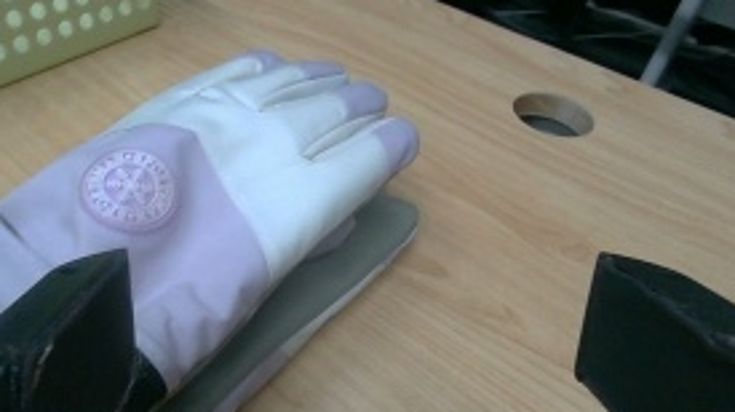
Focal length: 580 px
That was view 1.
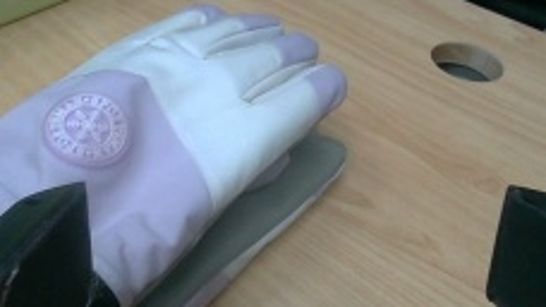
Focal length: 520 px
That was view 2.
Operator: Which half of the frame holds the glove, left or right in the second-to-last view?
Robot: left
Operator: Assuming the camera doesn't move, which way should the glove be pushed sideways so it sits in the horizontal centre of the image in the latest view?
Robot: right
